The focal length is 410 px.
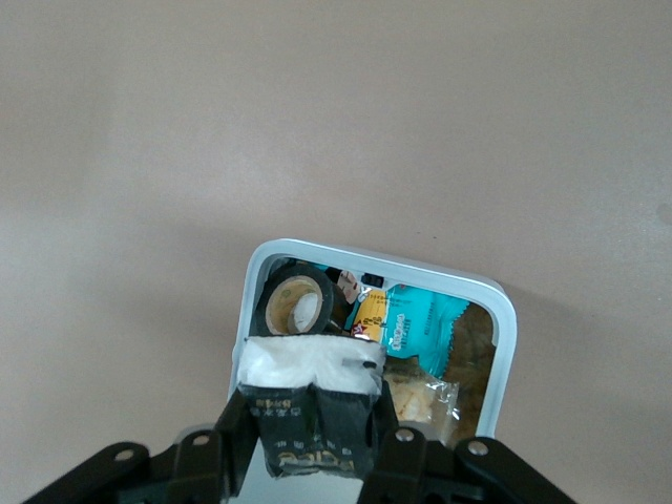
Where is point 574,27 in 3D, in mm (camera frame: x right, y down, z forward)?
(166, -159, 284)

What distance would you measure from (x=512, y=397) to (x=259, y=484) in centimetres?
19.0

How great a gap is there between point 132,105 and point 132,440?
36.1 cm

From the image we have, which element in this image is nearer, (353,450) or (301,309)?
(353,450)

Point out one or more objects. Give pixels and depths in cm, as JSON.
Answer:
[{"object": "teal wrapper", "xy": [416, 321], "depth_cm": 22.0}, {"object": "black packet", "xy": [314, 420], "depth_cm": 13.8}]

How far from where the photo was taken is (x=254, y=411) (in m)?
0.14

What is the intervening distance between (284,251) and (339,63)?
20.3 centimetres

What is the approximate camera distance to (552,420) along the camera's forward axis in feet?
0.95

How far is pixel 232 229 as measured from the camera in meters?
0.39

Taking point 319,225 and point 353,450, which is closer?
point 353,450

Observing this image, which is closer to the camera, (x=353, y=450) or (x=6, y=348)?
(x=353, y=450)

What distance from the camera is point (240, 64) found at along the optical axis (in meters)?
0.38

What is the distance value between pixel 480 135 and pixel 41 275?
51.6 cm

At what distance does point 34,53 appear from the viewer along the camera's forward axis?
19.37 inches

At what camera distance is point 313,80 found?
35.6 centimetres

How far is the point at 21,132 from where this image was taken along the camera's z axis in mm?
502

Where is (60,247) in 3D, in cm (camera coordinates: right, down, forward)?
(-32.9, -0.8, 47.7)

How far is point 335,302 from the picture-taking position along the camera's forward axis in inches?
9.13
